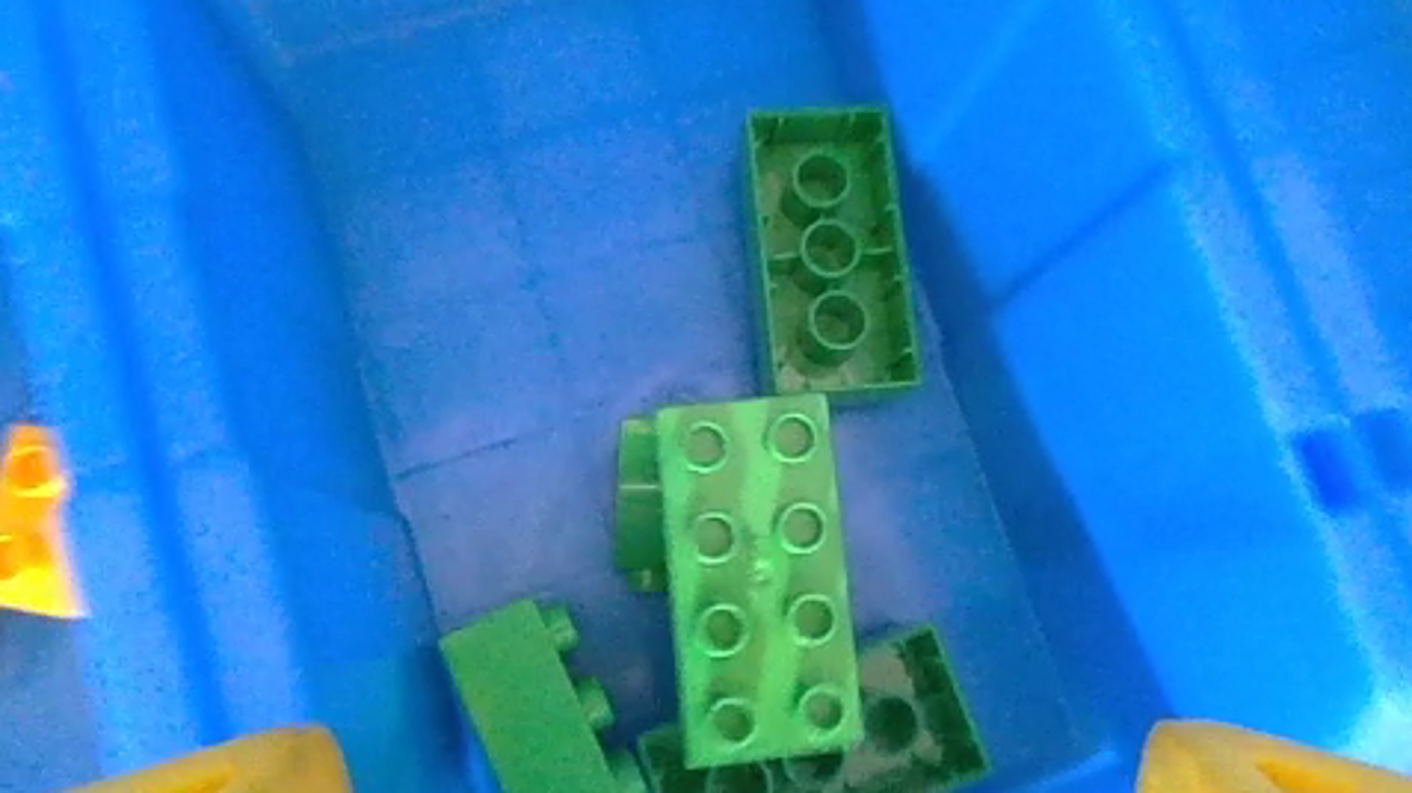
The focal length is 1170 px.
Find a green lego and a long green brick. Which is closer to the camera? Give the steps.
Green lego: at (575, 791), depth ≈ 21.1 cm
Long green brick: at (824, 184), depth ≈ 26.2 cm
Compare the depths: 21.1 < 26.2
Answer: green lego
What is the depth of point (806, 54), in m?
0.28
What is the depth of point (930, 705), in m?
0.24
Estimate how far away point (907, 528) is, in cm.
26.0
